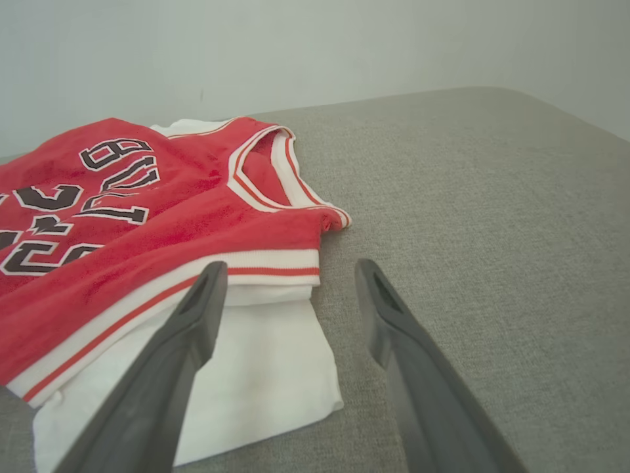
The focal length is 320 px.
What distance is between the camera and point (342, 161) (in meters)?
0.287

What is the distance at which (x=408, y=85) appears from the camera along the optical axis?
24.68 inches

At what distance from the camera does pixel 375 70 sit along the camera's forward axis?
0.609 meters

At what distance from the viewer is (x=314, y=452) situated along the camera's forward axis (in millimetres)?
126

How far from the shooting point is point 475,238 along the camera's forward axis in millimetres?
206

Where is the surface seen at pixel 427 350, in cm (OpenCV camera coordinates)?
(2.6, 2.6, 7.3)

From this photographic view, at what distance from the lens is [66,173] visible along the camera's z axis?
278 millimetres

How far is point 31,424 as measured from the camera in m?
0.137

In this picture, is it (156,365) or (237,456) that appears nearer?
(156,365)

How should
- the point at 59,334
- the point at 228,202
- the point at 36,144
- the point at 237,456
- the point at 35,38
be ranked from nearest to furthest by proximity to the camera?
the point at 237,456
the point at 59,334
the point at 228,202
the point at 35,38
the point at 36,144

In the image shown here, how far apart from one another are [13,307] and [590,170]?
407 millimetres

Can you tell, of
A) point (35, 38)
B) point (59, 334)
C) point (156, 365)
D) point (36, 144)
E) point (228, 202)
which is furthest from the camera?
point (36, 144)

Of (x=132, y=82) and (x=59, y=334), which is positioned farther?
(x=132, y=82)

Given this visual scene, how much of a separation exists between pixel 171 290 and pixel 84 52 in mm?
605

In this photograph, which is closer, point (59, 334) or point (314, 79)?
point (59, 334)

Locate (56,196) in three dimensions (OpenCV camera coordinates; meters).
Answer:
(-0.214, -0.033, 0.259)

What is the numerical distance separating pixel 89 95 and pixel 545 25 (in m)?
0.823

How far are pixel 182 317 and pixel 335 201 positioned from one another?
0.569ft

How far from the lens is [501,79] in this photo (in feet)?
2.086

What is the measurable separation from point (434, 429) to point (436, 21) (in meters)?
0.678

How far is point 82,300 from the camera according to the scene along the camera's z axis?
0.157 meters

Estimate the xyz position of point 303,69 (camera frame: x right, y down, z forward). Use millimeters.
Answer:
(-20, -297, 596)

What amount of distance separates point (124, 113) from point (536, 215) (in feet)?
2.187
